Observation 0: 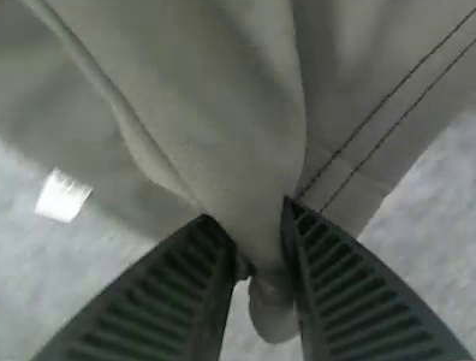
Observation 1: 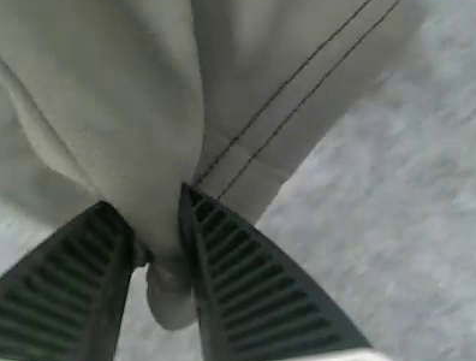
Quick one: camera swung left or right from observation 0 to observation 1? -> Right.
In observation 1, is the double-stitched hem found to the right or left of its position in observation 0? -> Left.
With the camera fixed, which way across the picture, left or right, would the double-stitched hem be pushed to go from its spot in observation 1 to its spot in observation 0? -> Right.
